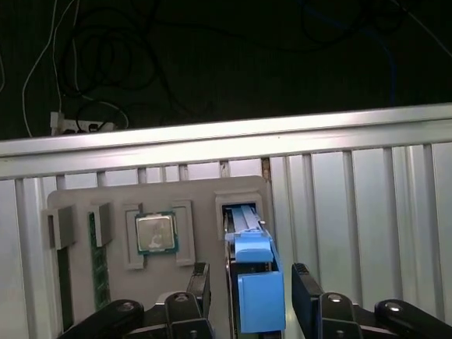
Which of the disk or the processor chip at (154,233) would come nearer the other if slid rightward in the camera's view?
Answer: the processor chip
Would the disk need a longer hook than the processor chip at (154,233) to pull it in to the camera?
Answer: no
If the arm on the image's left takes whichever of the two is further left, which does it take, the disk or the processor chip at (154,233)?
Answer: the processor chip
